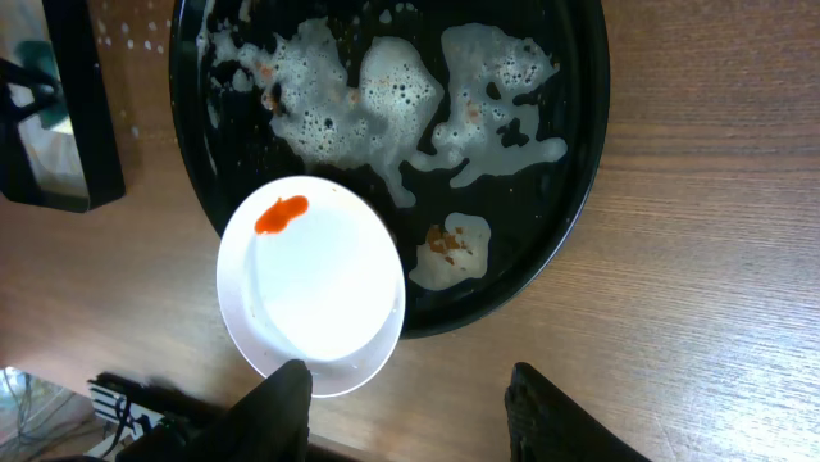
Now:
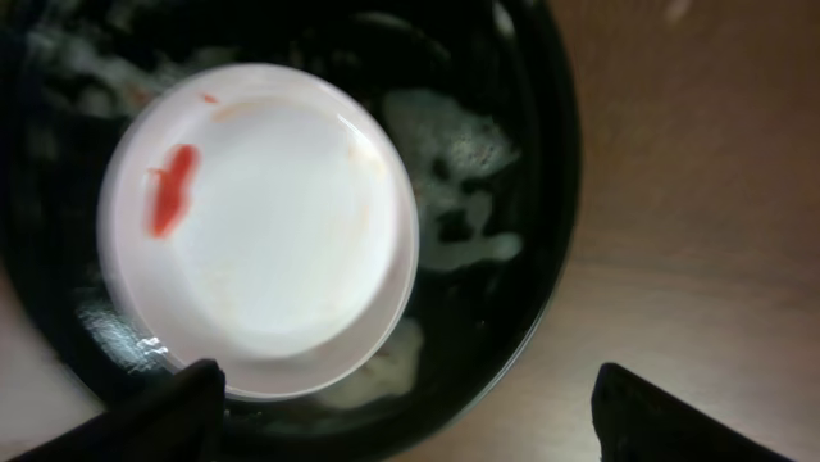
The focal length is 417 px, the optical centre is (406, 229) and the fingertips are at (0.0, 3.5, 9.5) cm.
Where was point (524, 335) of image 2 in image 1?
[570, 221]
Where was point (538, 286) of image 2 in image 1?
[579, 181]
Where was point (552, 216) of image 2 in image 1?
[590, 118]
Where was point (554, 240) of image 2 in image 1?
[591, 140]
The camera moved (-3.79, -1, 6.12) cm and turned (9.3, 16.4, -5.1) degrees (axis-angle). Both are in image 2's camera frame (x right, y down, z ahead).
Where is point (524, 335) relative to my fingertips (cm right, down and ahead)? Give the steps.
In image 1: (570, 221)
Lens distortion: small
Without the rotation = (570, 221) rotated by (-9.3, -16.4, 5.1) degrees = (441, 296)
Shift in x = 441 - 524 = -83 px
Pixels from centre = 441 - 406 = 35 px
Depth = (focal length * move right - pixels from centre * move ahead) / shift = (417 * (-3.79) - 35 * 6.12) / (-83) = (-1580.43 - 214.2) / (-83) = -1794.63 / (-83) = 21.6 cm
Right of the camera = (x - centre x) * depth / focal length = (524 - 406) * 21.6 / 417 = 6.1 cm
Down from the camera = (y - centre y) * depth / focal length = (335 - 229) * 21.6 / 417 = 5.5 cm
From the fingertips = (right, down, depth) - fingertips = (6.1, 5.5, 21.6) - (0.0, 3.5, 9.5) = (6.1, 2.0, 12.1) cm
Is that point where the fingertips would close? no
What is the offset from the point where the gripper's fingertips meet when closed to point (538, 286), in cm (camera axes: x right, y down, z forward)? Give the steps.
In image 1: (579, 181)
Lens distortion: small
Without the rotation = (579, 181) rotated by (-9.3, -16.4, 5.1) degrees = (451, 260)
Shift in x = 451 - 538 = -87 px
Pixels from centre = 451 - 406 = 45 px
Depth = (focal length * move right - pixels from centre * move ahead) / shift = (417 * (-3.79) - 45 * 6.12) / (-87) = (-1580.43 - 275.4) / (-87) = -1855.83 / (-87) = 21.3 cm
Right of the camera = (x - centre x) * depth / focal length = (538 - 406) * 21.3 / 417 = 6.7 cm
Down from the camera = (y - centre y) * depth / focal length = (286 - 229) * 21.3 / 417 = 2.9 cm
From the fingertips = (right, down, depth) - fingertips = (6.7, 2.9, 21.3) - (0.0, 3.5, 9.5) = (6.7, -0.6, 11.8) cm
Is that point where the fingertips would close? no
